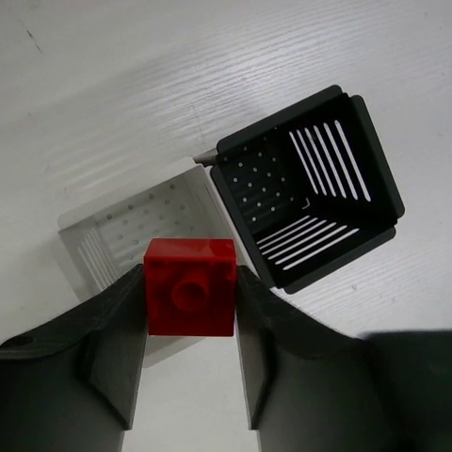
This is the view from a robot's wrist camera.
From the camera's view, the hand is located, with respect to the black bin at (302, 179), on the left.
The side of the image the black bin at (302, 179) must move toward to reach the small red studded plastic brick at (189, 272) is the left.
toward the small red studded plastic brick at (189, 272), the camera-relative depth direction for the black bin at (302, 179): closer
